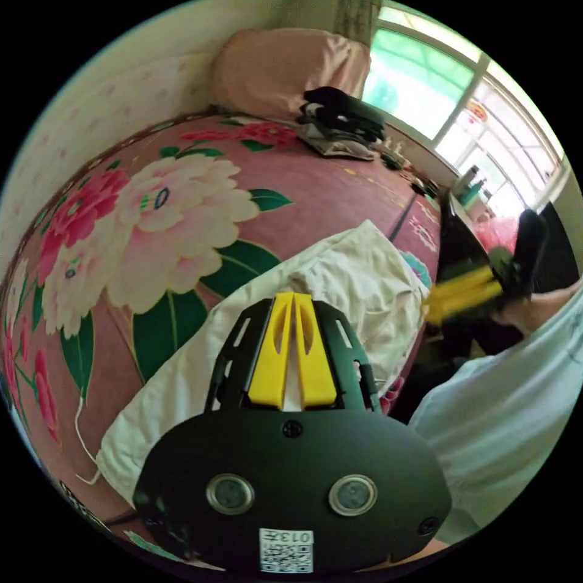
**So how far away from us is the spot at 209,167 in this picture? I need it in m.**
Roughly 0.437 m

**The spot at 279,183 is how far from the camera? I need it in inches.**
Roughly 17.4 in

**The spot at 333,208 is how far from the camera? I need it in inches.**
Roughly 17.0 in

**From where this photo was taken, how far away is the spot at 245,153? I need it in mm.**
Roughly 519 mm

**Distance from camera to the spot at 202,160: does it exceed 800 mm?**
No

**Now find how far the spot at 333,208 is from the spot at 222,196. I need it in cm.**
Roughly 29.0 cm

